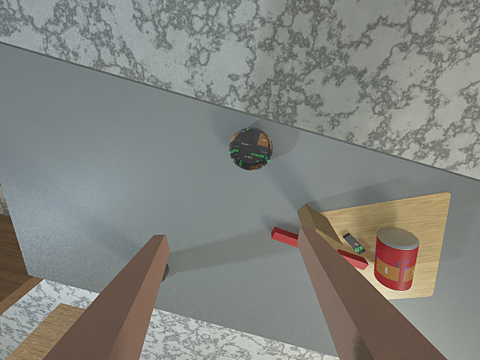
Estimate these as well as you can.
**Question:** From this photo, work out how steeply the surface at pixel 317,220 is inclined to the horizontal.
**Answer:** approximately 90 degrees

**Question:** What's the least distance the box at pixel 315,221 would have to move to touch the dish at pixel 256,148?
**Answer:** approximately 13.0 centimetres

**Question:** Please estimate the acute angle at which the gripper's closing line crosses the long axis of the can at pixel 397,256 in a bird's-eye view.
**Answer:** approximately 79 degrees

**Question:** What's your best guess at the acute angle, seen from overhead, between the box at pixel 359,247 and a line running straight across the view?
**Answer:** approximately 45 degrees

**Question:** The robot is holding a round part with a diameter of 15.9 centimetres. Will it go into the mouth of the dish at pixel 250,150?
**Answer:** no

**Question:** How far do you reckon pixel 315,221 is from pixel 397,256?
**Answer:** approximately 18.0 centimetres

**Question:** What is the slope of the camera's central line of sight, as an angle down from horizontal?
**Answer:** approximately 66 degrees

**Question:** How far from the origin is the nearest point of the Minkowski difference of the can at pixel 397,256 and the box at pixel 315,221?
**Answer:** approximately 10.0 centimetres

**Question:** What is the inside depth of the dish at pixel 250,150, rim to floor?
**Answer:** approximately 2.5 centimetres

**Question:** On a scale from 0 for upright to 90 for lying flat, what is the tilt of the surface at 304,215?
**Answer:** approximately 0 degrees

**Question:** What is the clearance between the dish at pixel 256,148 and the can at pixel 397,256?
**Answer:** approximately 28.3 centimetres

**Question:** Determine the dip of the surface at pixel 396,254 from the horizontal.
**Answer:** approximately 31 degrees

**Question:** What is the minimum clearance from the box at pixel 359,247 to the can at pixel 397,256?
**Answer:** approximately 1.7 centimetres

